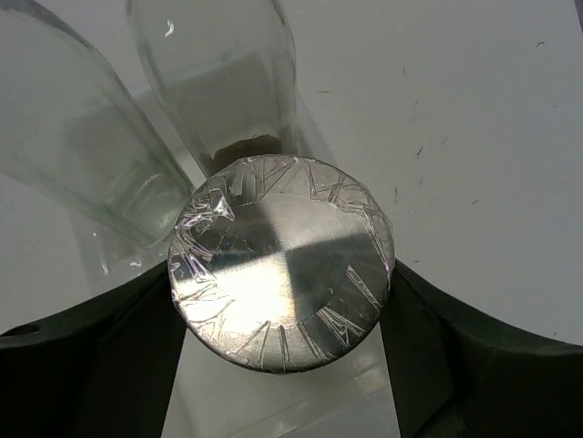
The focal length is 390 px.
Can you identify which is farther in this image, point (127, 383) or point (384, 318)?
point (384, 318)

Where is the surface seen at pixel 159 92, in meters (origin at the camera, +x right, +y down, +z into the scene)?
(-0.052, -0.050, 0.155)

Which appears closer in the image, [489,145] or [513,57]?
[489,145]

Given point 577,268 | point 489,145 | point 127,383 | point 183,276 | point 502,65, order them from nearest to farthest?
point 127,383 < point 183,276 < point 577,268 < point 489,145 < point 502,65

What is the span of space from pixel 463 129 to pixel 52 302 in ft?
1.166

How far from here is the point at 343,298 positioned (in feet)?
0.413

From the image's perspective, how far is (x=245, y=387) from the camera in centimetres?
27.4

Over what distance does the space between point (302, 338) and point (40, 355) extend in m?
0.077

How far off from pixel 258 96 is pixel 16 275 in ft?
0.835

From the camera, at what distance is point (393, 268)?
12.1 cm

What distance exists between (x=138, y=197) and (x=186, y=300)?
0.312 feet

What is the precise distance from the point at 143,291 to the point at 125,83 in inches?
11.84

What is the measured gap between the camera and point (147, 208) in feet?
0.706

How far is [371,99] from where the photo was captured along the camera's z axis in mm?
339

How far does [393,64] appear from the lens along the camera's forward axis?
34.9 centimetres

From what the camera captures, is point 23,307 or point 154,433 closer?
point 154,433

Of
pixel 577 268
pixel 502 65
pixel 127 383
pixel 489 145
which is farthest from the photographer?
pixel 502 65

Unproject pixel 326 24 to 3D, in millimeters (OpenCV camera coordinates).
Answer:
(33, -182, 363)

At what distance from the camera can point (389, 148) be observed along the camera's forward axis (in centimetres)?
32.5

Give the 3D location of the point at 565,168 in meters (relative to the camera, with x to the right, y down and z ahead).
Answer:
(0.229, -0.042, 0.317)

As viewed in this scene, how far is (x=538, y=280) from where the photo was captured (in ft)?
0.956

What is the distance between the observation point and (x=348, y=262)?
12.9 centimetres

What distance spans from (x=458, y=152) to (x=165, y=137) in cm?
24.5
